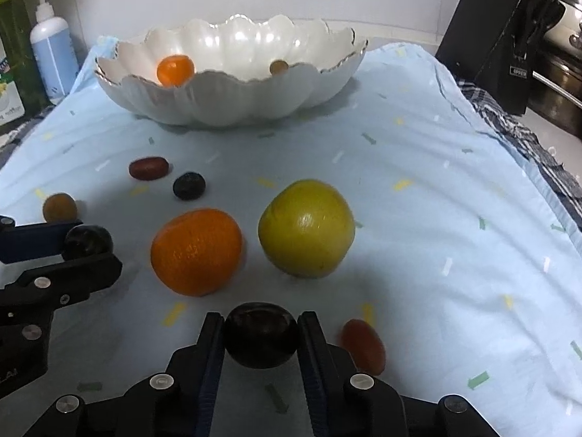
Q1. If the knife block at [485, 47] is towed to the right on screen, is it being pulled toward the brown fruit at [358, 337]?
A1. no

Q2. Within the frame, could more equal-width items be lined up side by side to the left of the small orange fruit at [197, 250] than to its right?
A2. no

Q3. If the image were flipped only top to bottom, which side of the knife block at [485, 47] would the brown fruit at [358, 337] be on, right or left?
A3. left

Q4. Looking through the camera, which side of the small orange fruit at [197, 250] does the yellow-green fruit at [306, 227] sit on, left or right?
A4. right

